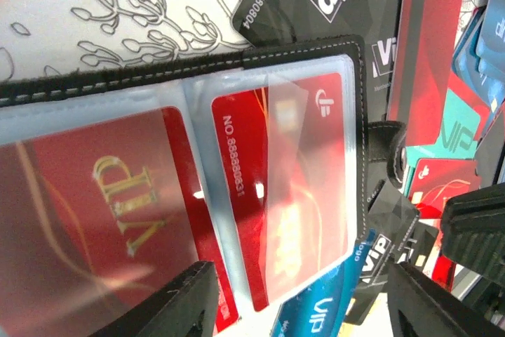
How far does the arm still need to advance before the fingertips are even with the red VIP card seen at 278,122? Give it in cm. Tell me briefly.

Something like 3 centimetres.

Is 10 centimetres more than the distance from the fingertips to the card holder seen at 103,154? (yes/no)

yes

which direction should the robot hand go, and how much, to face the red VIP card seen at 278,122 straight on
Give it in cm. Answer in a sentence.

Translate 1 centimetre to the left and 4 centimetres up.

